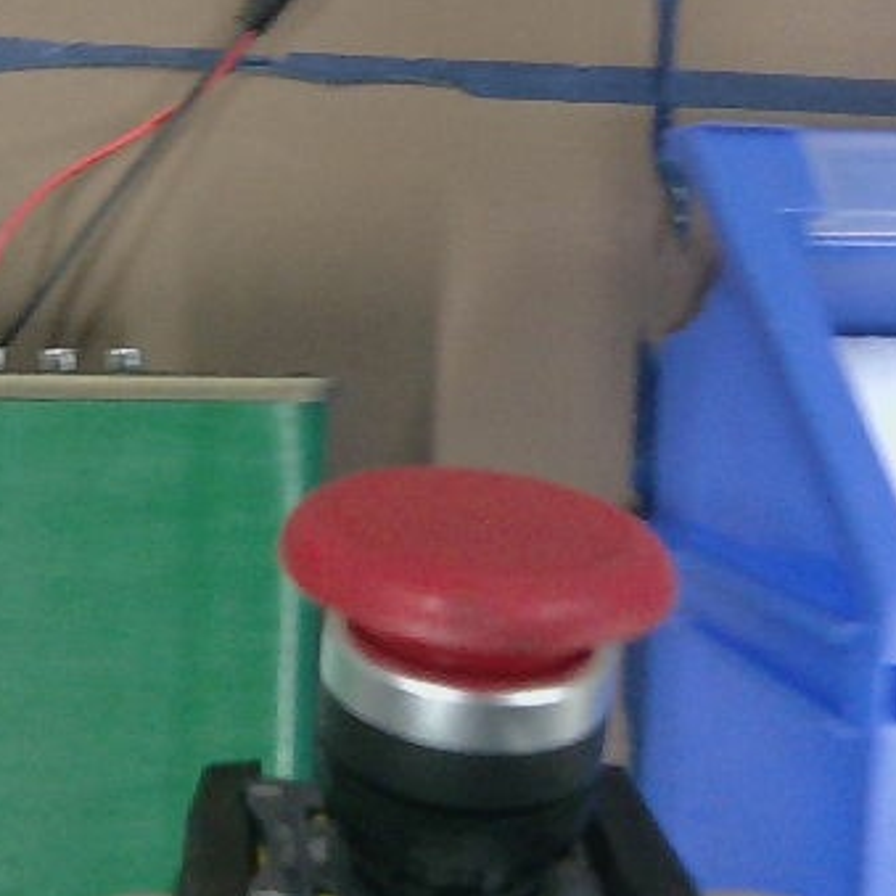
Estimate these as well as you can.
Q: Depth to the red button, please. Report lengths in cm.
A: It's 12.4 cm away.
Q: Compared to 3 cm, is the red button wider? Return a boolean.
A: true
